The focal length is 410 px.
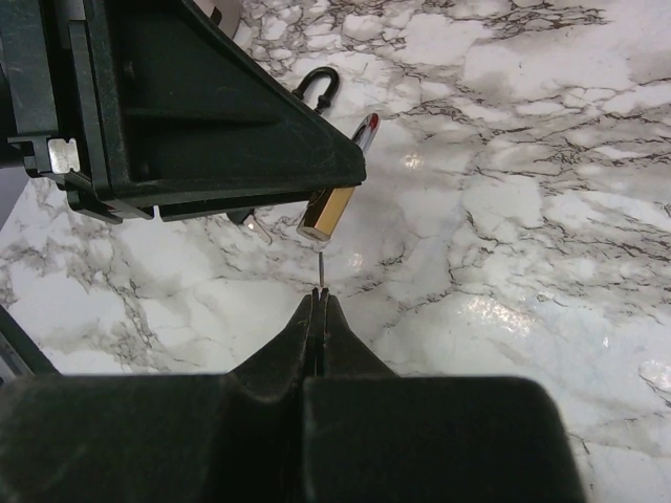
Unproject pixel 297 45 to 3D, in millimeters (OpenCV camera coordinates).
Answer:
(-35, -176, 346)

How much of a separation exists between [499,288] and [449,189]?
0.067 m

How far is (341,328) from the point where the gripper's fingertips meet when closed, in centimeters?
3.8

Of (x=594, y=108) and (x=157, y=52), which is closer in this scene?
(x=157, y=52)

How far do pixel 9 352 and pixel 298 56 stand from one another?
405 millimetres

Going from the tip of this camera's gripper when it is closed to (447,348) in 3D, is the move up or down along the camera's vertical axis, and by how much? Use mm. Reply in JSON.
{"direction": "down", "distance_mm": 31}

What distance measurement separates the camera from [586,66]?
228mm

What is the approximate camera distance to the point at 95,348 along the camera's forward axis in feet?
1.150

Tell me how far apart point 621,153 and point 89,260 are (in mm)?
430

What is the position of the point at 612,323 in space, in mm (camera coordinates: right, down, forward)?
(126, 32, 187)

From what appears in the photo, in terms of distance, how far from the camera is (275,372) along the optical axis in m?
0.083

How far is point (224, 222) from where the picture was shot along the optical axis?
1.058 feet

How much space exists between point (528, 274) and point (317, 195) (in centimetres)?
12.1

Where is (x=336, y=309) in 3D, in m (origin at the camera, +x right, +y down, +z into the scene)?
(-0.001, 0.018, 0.132)

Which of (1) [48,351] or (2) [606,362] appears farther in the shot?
(1) [48,351]

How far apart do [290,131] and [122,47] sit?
0.182 feet

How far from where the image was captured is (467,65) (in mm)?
264

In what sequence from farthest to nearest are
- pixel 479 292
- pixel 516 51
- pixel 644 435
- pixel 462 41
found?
1. pixel 462 41
2. pixel 516 51
3. pixel 479 292
4. pixel 644 435

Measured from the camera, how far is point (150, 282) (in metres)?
0.343

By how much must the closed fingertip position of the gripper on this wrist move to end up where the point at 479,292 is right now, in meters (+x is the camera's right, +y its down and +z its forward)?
(0.081, 0.001, 0.070)

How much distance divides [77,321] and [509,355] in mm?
367

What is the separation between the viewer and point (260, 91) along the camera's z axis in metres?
0.138

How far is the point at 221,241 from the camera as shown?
31.8 centimetres

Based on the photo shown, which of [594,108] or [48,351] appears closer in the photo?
[594,108]

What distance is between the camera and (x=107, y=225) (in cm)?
39.7

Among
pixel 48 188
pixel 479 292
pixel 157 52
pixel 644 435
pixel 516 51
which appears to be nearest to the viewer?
pixel 157 52

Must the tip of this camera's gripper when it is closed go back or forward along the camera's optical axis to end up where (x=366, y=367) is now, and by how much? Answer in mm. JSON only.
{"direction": "back", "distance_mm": 64}
